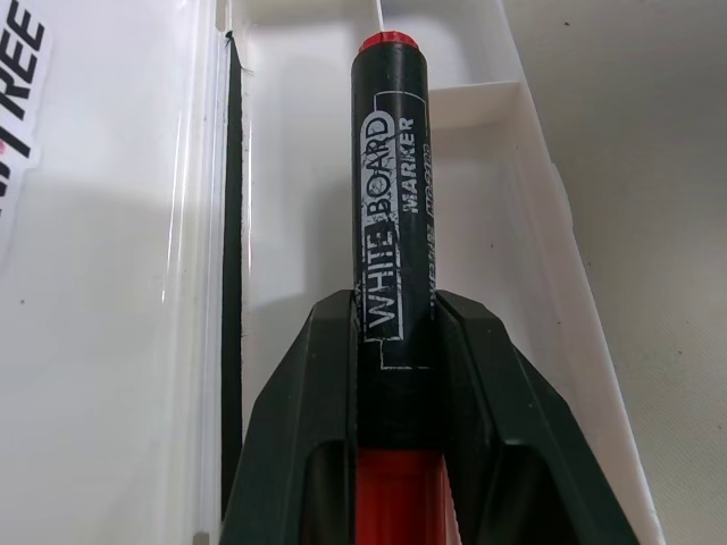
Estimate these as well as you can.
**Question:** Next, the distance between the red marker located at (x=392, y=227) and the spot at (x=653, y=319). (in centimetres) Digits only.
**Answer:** 7.6

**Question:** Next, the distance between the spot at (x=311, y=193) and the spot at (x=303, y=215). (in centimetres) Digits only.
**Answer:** 0.7

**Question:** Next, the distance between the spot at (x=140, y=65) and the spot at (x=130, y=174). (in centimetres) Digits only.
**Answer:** 3.0

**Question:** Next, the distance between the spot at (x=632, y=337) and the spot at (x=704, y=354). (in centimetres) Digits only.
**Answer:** 1.9

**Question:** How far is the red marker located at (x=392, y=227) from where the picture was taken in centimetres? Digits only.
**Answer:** 9.2

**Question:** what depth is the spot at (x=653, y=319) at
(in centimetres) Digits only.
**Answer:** 11.4

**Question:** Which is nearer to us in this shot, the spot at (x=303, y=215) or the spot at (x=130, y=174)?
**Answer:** spot at (x=130, y=174)

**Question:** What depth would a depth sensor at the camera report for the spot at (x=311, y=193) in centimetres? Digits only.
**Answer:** 12.5

